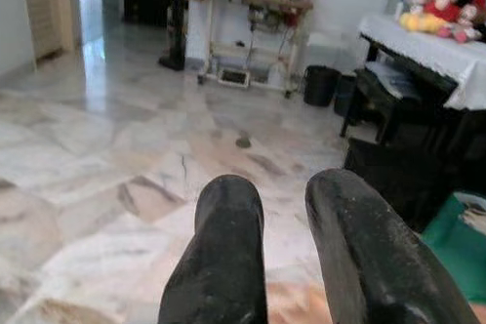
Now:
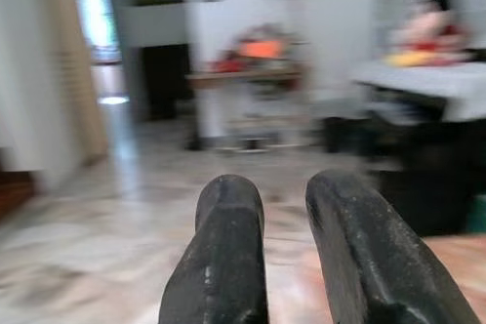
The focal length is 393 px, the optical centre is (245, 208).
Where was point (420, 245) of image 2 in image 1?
on the gripper
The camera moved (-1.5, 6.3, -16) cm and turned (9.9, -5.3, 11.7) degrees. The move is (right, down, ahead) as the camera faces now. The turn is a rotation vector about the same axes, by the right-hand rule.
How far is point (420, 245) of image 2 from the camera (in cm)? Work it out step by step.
Match in image 1: it moves with the camera, so can't triangulate
Depth ≈ 7.7 cm
